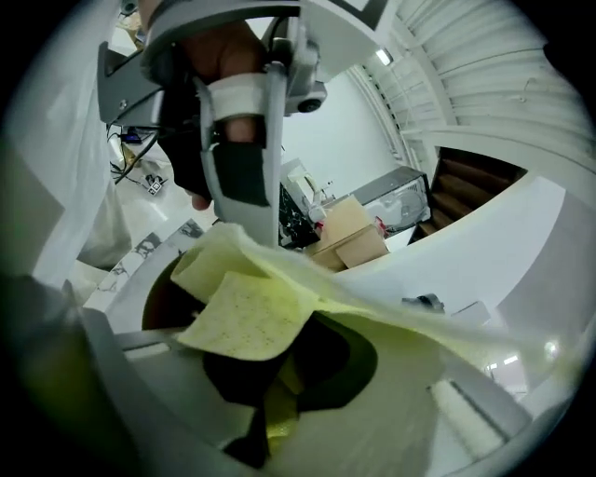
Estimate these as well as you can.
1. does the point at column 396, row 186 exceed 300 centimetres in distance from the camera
No
